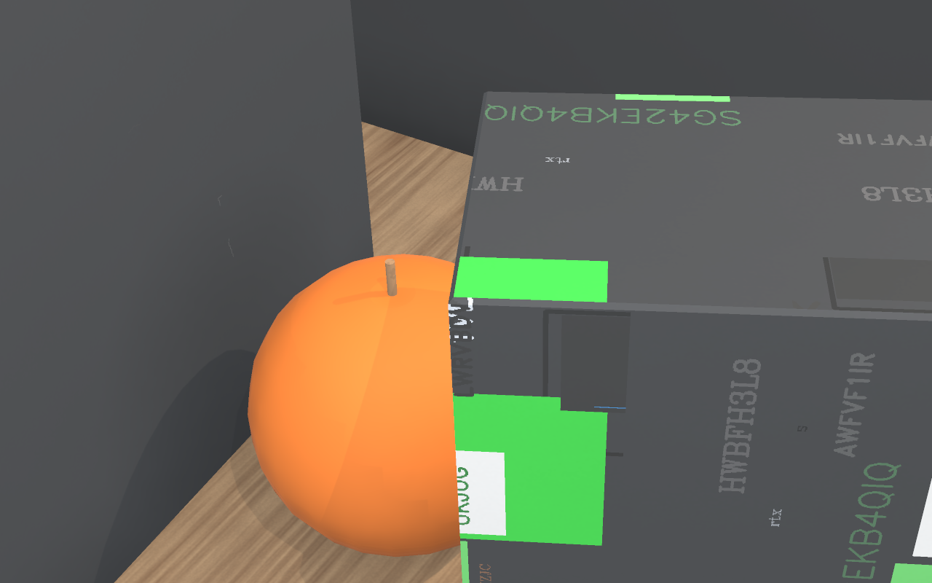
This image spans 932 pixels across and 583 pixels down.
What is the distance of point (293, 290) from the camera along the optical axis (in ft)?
1.393

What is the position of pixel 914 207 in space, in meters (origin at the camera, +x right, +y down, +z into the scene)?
(0.074, -0.014, 0.228)

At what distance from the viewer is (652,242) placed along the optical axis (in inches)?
8.76

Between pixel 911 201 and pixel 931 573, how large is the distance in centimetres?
6.5

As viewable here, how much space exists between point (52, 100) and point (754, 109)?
155 millimetres

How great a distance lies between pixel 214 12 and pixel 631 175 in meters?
0.155

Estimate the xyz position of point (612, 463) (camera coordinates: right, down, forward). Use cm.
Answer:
(2.5, 2.9, 23.1)

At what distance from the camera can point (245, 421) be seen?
1.379 feet

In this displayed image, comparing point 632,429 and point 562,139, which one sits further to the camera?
point 562,139

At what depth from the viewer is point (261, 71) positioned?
1.237 ft

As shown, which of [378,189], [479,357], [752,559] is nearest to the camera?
[479,357]

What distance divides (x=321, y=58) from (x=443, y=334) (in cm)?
10.4

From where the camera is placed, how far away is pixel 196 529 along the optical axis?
395mm

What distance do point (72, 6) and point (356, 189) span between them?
15.0 centimetres

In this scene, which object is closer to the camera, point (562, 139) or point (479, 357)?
point (479, 357)

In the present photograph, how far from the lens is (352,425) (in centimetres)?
33.8

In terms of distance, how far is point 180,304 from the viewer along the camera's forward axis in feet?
1.223

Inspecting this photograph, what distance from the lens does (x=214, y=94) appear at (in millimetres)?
360

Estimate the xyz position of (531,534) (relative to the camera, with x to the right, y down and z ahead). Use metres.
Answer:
(0.012, 0.043, 0.243)

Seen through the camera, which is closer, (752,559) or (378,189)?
(752,559)

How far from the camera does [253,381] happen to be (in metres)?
0.364

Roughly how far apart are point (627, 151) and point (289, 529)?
7.62 inches

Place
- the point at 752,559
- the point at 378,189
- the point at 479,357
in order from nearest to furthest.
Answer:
the point at 479,357, the point at 752,559, the point at 378,189
